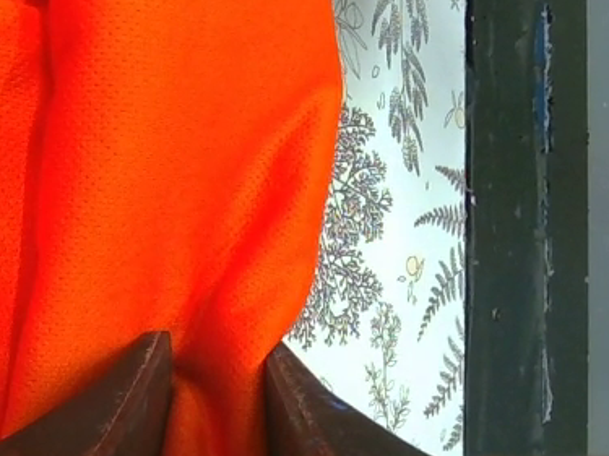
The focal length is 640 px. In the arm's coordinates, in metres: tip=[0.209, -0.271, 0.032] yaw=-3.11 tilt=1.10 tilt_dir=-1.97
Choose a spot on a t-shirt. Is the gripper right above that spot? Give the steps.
T-shirt: pixel (36, 172)
Spot straight below the gripper: (164, 348)
Error right in the image ~ -0.041 m
Error up in the image ~ 0.037 m
Image right, in the arm's axes = (cos(yaw), sin(yaw)) = (cos(-3.11), sin(-3.11)) = (-1.000, -0.032)
Image up, in the arm's axes = (-sin(yaw), cos(yaw)) = (0.032, -1.000)
Move = error right * image right + error up * image up = -0.041 * (-1.000, -0.032) + 0.037 * (0.032, -1.000) = (0.042, -0.036) m
New position = tip + move = (0.209, -0.271) + (0.042, -0.036) = (0.251, -0.307) m
Distance to move = sqrt(0.042**2 + (-0.036)**2) = 0.055 m
Lined up (within 0.02 m)? 0.055 >= 0.02, so no
